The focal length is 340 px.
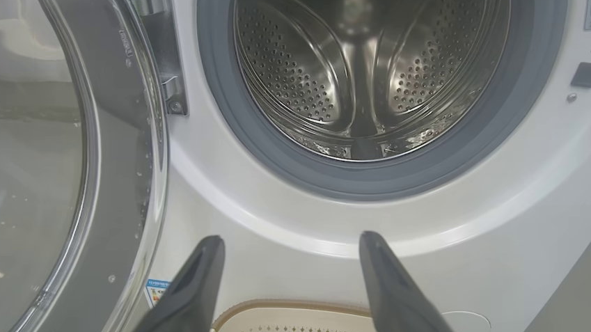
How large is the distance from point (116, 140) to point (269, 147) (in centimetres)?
17.0

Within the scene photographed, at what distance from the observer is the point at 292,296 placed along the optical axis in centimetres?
48.7

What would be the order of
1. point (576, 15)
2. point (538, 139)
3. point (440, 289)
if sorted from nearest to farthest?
point (576, 15)
point (538, 139)
point (440, 289)

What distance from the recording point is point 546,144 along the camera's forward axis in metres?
0.35

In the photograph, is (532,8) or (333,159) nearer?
(532,8)

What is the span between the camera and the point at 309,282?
46.8 centimetres

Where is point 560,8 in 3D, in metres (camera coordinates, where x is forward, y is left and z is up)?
(0.290, -0.222, 0.132)

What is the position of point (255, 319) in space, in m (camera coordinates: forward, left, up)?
(0.475, 0.057, -0.214)

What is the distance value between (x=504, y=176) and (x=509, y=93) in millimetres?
94

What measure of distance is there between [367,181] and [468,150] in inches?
4.38

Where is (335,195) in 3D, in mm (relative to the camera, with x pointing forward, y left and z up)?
(416, -47, -36)

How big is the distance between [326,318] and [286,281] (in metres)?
0.08

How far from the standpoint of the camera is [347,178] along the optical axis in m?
0.41

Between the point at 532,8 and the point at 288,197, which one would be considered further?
the point at 288,197

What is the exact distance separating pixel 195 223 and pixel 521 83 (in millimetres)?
381

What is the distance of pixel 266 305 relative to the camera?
0.47 m

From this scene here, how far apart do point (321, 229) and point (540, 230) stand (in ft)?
0.83

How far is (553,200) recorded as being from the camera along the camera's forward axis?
1.205 feet

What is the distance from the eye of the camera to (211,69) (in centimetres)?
34.1

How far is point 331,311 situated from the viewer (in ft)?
1.55

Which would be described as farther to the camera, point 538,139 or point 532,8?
point 538,139

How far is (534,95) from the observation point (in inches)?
12.94

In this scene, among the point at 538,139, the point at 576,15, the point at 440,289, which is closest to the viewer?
the point at 576,15
